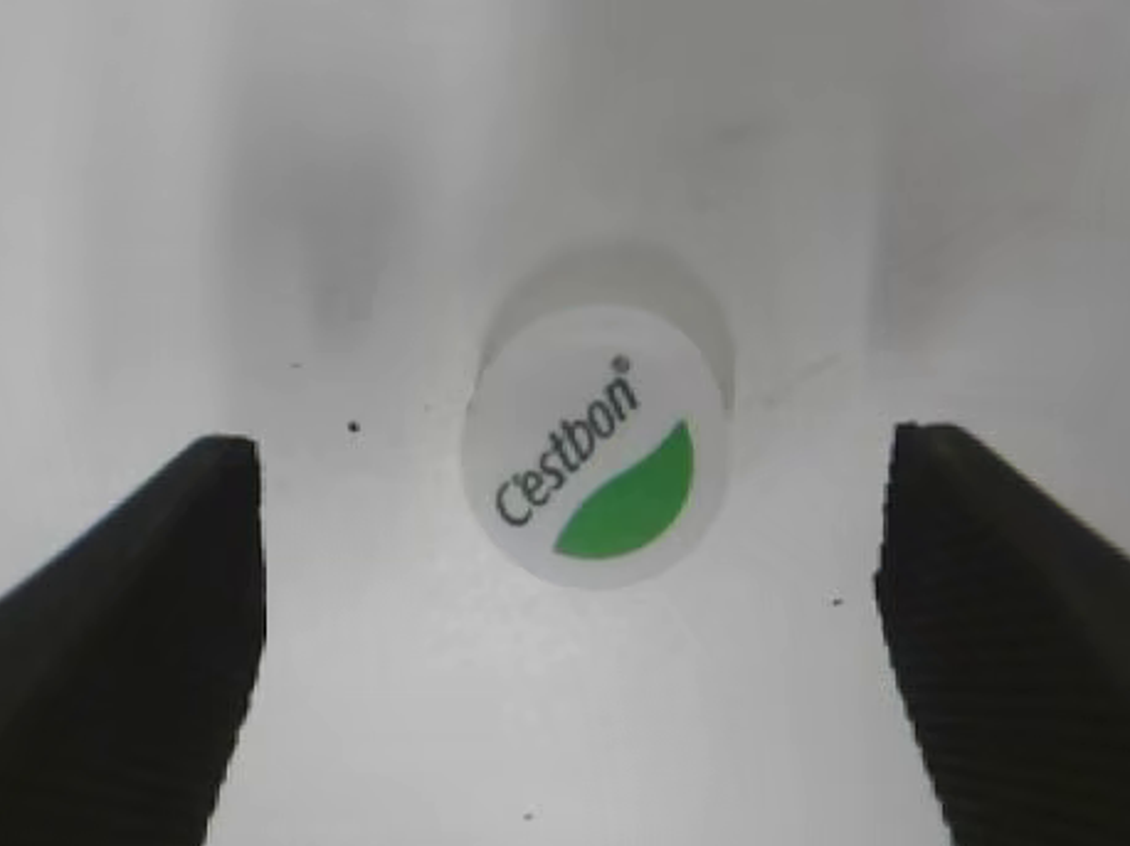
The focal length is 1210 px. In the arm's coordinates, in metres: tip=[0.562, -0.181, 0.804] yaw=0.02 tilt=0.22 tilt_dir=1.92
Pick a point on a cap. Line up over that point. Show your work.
Cap: pixel (598, 445)
Going straight down, the gripper lands at: (583, 467)
Error right in the picture ≈ 0.001 m
Error up in the picture ≈ 0.003 m
Picture right, in the arm's axes = (cos(yaw), sin(yaw)) = (cos(0.02), sin(0.02)) = (1.000, 0.020)
Picture up, in the arm's axes = (-sin(yaw), cos(yaw)) = (-0.020, 1.000)
Move = error right * picture right + error up * picture up = 0.001 * (1.000, 0.020) + 0.003 * (-0.020, 1.000) = (0.001, 0.003) m
New position = tip + move = (0.562, -0.181) + (0.001, 0.003) = (0.563, -0.178) m
Length of the move = sqrt(0.001^2 + 0.003^2) = 0.003 m
Already lined up (within 0.02 m)? 0.003 < 0.02, so yes
